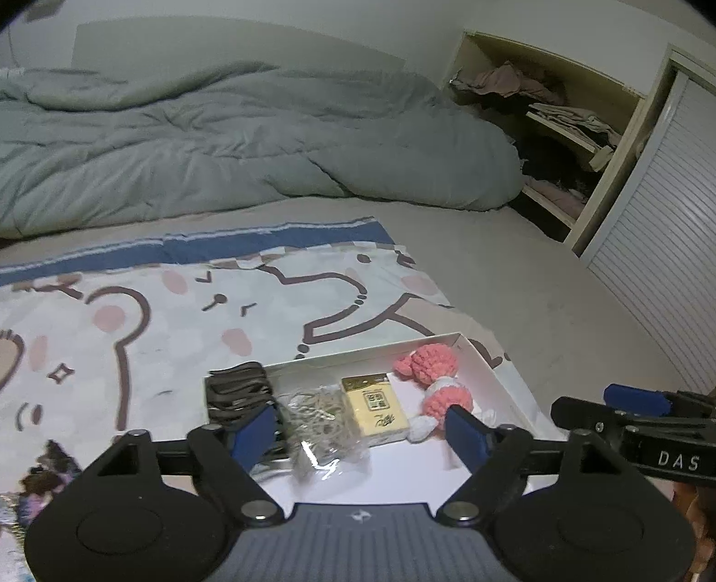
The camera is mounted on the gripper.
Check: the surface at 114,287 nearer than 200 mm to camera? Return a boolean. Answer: False
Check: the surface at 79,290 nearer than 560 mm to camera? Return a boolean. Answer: True
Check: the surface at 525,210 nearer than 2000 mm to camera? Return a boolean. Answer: True
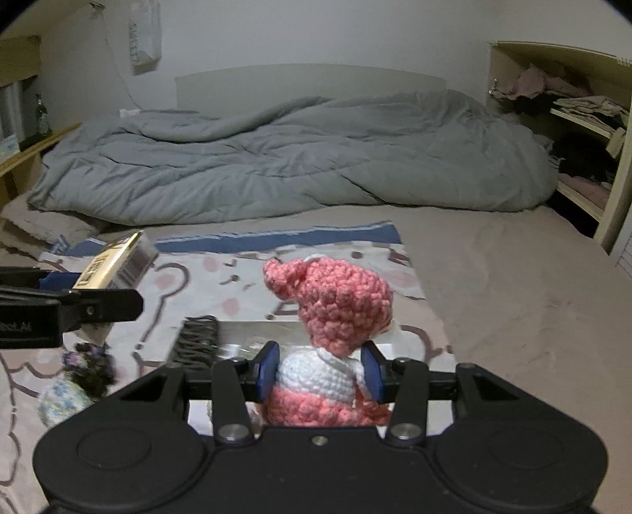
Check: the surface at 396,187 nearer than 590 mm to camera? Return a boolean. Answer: False
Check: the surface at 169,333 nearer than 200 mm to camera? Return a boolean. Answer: False
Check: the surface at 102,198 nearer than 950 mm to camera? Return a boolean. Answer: True
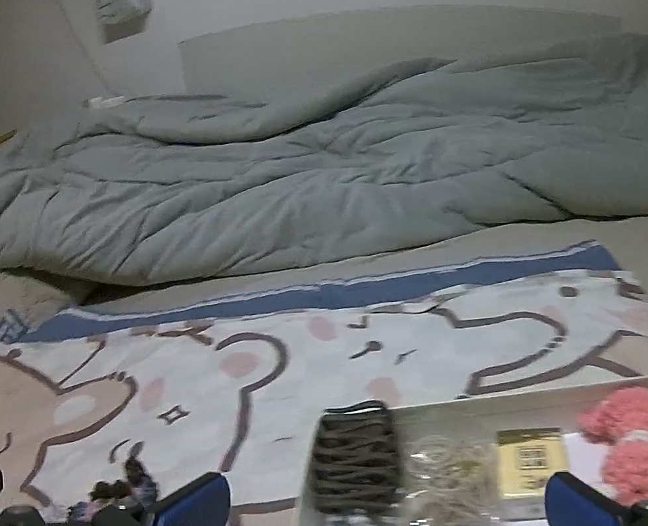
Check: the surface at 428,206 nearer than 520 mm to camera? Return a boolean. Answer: False
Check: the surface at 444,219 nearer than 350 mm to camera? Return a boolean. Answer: False
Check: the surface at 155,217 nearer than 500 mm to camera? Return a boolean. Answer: False
